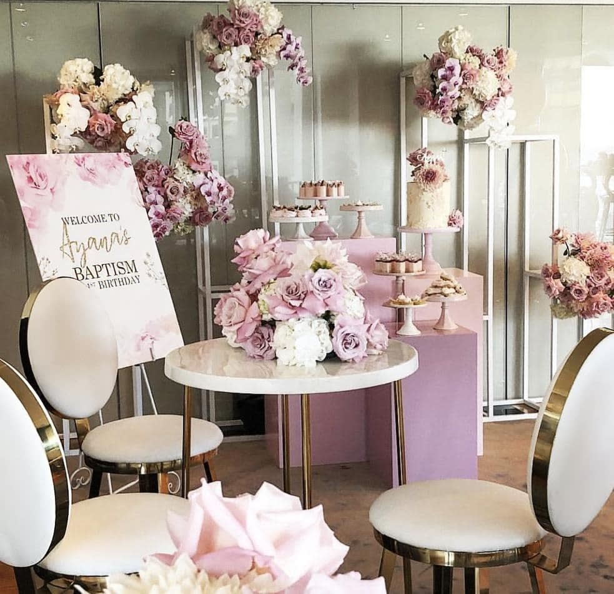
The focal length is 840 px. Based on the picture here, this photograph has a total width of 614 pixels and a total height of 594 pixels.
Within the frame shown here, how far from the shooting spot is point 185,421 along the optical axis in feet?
8.05

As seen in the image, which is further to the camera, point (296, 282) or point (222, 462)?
point (222, 462)

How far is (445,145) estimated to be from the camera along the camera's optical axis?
4.78m

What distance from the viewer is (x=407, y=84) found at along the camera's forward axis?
185 inches

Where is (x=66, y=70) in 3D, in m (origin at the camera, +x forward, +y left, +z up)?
(3.58, 1.02, 0.96)

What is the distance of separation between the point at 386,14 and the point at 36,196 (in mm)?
2354

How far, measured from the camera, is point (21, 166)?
3266 millimetres

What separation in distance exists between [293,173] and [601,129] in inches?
73.5

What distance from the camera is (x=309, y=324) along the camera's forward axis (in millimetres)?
2229

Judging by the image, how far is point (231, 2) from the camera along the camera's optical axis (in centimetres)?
402

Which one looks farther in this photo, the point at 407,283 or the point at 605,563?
the point at 407,283

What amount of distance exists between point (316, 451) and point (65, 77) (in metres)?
2.06

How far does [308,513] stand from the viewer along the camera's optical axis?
0.65 m

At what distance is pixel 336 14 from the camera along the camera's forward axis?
4.61 meters

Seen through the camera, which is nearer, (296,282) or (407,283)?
(296,282)

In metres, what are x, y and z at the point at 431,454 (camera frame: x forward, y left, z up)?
(3.67, -0.54, -0.69)

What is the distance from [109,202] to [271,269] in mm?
1342

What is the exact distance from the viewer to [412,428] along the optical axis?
144 inches

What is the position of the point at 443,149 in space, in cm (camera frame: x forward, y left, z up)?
(478, -77, 84)

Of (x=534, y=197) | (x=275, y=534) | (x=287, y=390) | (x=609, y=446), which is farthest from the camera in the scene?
(x=534, y=197)

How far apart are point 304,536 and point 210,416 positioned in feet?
13.1

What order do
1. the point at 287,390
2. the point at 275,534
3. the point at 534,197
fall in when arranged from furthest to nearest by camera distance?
the point at 534,197
the point at 287,390
the point at 275,534

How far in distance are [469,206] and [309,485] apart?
2.94 meters
